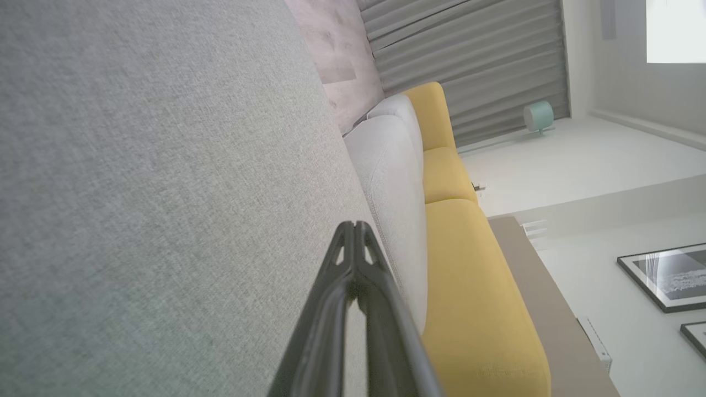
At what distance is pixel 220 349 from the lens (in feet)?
0.445

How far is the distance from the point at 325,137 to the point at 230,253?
0.204 metres

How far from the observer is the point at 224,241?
150 mm

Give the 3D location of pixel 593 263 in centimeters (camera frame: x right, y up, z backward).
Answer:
(146.3, -32.5, -157.8)

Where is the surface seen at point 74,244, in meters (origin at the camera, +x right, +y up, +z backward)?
(-0.101, -0.012, -0.093)

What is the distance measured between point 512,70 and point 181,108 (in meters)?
3.845

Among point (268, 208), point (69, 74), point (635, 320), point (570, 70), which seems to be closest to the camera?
point (69, 74)

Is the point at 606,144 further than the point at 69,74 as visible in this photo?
Yes

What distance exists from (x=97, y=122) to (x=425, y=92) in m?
2.868

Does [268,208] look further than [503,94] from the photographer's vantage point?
No

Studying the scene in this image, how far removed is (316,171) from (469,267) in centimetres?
102.4

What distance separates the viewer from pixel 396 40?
3.145 m

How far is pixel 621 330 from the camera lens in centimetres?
119.9

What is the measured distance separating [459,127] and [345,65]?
2123 mm

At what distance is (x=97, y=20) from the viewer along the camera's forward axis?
115mm

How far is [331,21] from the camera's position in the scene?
1830 mm

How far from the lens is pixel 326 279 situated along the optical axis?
0.079 metres

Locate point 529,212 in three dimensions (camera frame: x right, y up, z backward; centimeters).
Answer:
(121.9, -1.5, -183.4)

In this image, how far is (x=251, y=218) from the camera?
17.2 cm

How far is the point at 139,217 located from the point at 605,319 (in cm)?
185.4

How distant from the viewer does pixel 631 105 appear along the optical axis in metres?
2.460

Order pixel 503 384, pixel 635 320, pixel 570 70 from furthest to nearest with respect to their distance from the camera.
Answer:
pixel 570 70 > pixel 635 320 > pixel 503 384

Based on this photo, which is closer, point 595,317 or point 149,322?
point 149,322
